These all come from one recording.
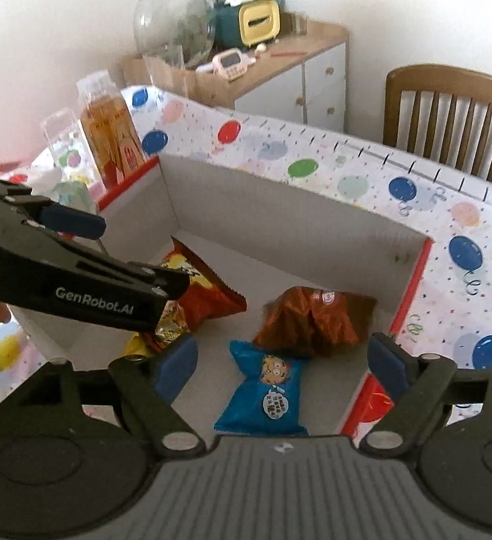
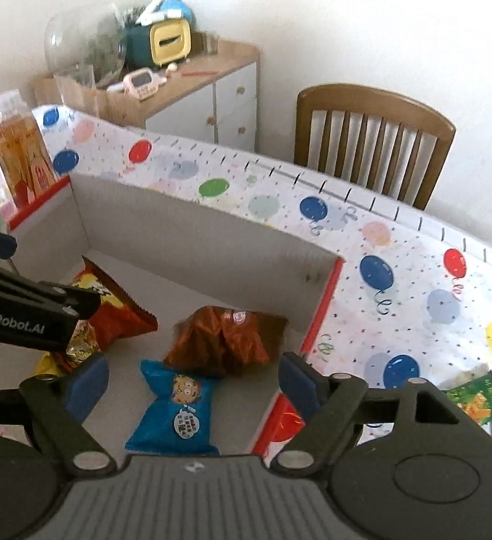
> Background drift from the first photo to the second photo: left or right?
left
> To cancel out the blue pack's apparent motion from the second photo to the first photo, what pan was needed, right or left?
right
